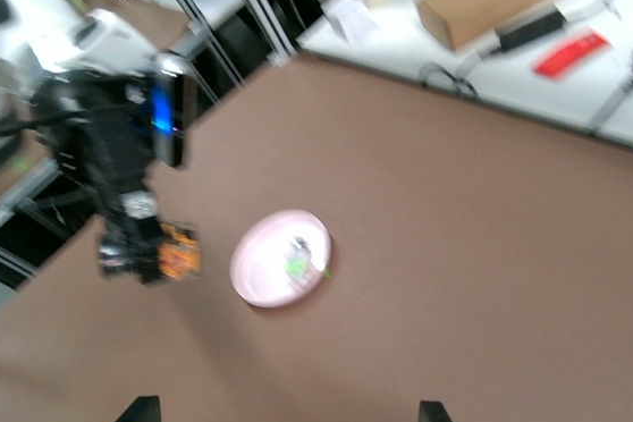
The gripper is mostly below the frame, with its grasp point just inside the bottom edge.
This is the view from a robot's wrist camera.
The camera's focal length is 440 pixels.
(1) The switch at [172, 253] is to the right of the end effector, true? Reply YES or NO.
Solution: NO
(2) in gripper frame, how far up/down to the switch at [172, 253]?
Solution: 3.3 cm up
